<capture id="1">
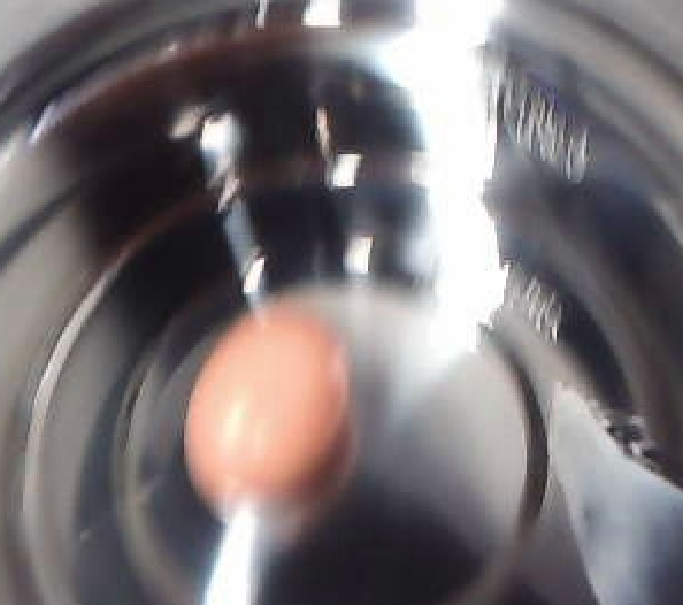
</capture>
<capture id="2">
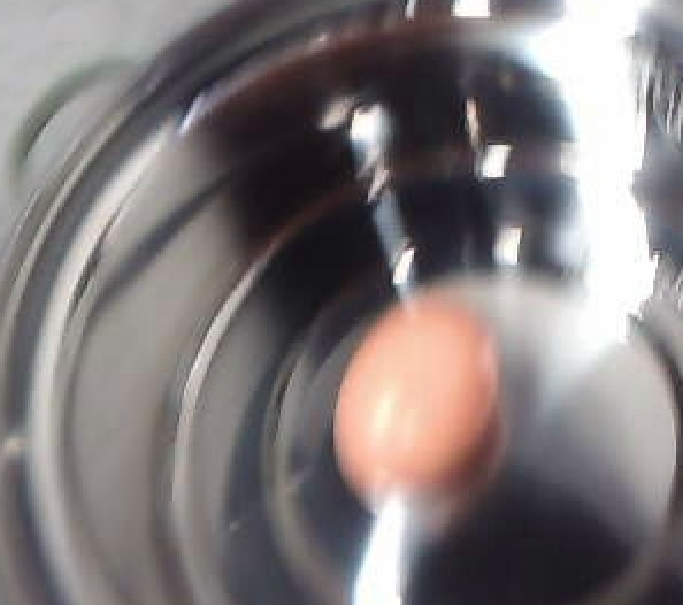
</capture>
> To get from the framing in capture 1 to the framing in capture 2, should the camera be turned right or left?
Left.
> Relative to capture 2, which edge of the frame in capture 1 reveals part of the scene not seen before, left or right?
Right.
